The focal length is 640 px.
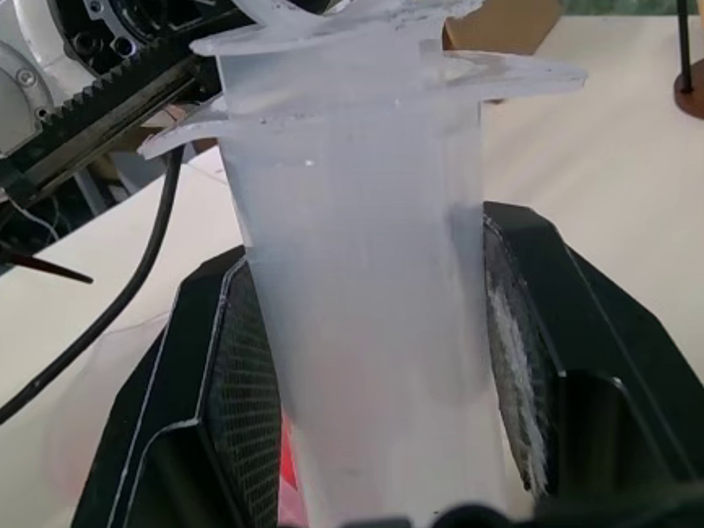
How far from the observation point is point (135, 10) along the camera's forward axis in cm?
12.1

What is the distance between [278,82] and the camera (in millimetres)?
83

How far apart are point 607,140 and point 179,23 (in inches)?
16.11

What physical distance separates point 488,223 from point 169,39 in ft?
0.226

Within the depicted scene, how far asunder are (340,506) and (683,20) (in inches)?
18.27

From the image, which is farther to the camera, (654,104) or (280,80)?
(654,104)

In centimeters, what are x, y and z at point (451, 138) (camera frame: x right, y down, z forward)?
(1.2, -1.6, 8.1)

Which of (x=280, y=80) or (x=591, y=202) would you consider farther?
(x=591, y=202)

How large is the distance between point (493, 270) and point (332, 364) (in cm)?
2.6

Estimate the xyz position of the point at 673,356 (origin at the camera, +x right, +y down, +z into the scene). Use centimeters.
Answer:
(3.2, 0.9, 6.7)

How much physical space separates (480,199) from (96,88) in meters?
0.073

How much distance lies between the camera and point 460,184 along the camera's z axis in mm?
83

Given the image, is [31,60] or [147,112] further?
[31,60]

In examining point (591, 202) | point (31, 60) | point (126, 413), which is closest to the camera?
point (126, 413)

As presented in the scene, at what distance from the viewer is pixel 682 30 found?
0.446 m

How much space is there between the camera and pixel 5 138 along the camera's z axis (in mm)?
187

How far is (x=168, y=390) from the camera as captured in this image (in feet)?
0.222

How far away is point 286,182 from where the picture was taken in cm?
8.4

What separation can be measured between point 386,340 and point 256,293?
0.067 feet

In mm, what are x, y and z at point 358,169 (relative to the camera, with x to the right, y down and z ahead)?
(1, -12, 82)

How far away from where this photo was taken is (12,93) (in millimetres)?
182

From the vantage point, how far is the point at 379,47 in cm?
8.1

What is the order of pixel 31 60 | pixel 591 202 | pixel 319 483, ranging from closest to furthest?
1. pixel 319 483
2. pixel 31 60
3. pixel 591 202
